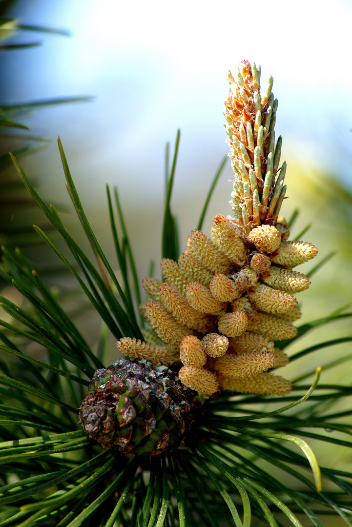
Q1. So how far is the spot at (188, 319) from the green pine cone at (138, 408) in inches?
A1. 1.3

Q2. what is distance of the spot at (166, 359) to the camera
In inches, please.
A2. 7.5

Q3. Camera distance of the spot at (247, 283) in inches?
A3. 7.2

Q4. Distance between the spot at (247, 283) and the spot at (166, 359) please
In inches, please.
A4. 1.5

